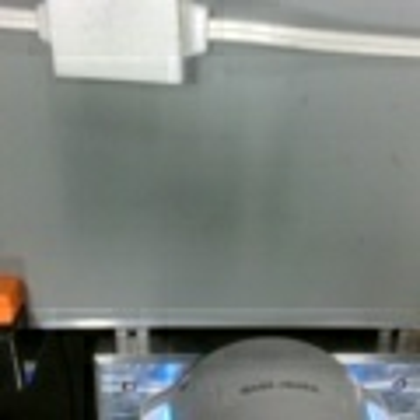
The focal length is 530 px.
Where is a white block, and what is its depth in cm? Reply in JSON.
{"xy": [106, 40], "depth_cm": 17.4}
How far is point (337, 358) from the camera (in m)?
0.399
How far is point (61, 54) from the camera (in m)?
0.178
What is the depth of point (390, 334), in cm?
39.9
